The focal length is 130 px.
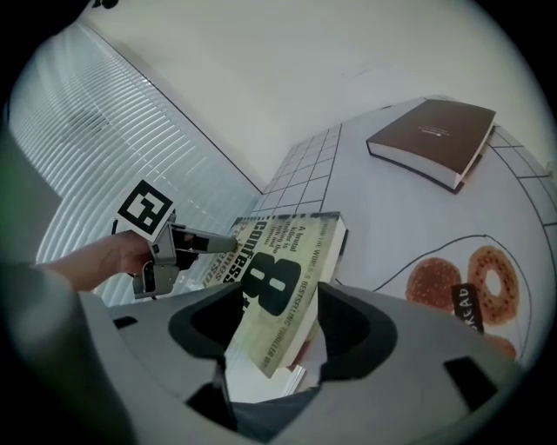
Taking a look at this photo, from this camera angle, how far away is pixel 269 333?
0.099 meters

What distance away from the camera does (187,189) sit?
292 millimetres

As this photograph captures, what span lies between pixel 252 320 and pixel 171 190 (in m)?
0.332

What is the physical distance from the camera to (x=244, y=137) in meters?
0.375

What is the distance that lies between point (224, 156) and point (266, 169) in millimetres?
146

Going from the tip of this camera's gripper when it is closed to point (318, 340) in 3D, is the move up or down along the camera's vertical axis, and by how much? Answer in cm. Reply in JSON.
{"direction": "down", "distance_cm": 6.4}

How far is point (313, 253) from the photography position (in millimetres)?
125

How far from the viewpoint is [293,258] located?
13.7 cm

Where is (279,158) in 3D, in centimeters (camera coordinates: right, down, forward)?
(0.2, -24.2, 48.3)

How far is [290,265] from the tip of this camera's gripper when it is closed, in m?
0.034

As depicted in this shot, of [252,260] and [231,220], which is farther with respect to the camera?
[231,220]

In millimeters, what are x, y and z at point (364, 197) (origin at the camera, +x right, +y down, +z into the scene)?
(118, -32, 162)

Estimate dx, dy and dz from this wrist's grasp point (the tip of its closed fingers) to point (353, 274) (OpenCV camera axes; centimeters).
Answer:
(8.3, 0.2, 1.1)

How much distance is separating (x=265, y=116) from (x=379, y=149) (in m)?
0.460

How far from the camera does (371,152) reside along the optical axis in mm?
192

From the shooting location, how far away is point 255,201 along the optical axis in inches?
16.41

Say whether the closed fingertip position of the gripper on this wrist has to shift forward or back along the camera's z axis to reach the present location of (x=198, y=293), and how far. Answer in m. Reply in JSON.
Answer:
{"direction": "back", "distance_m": 0.045}

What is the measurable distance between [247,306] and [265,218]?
138 millimetres

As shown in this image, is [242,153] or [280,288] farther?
[242,153]

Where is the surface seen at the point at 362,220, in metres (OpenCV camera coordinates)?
(0.102, -0.001, 0.146)

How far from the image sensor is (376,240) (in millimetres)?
122

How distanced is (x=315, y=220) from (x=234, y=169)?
1.040 feet

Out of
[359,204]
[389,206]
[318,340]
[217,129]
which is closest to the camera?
[318,340]

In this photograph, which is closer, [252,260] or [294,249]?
[294,249]

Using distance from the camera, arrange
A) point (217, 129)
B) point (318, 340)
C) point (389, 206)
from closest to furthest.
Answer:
point (318, 340), point (389, 206), point (217, 129)

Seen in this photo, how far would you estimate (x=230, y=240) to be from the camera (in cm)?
21.9

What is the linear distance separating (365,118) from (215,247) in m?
0.521
